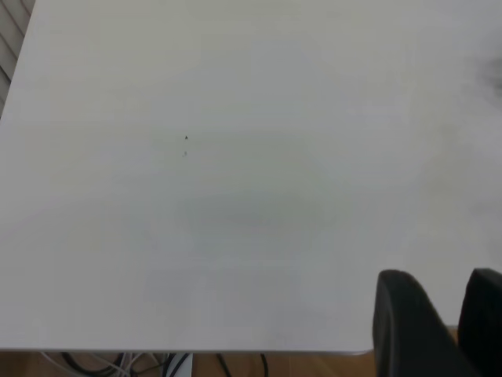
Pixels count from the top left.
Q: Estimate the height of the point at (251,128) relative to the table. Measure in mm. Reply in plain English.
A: The point at (251,128) is 0 millimeters above the table.
